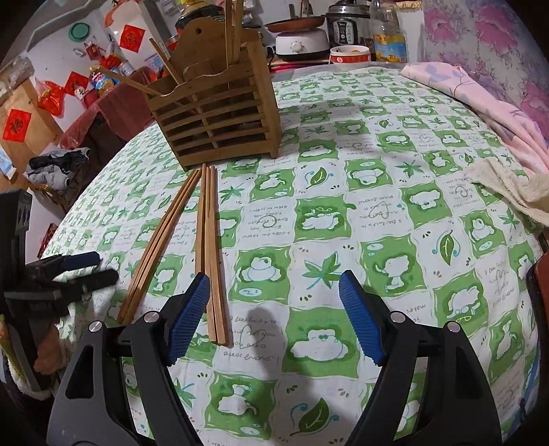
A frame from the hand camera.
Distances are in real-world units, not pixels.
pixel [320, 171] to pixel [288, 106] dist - 20.8 cm.
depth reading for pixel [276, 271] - 14.5 cm.
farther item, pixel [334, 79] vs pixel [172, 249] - Pixel [334, 79].
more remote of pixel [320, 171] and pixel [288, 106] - Pixel [288, 106].
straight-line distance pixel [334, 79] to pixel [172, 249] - 47.7 cm.
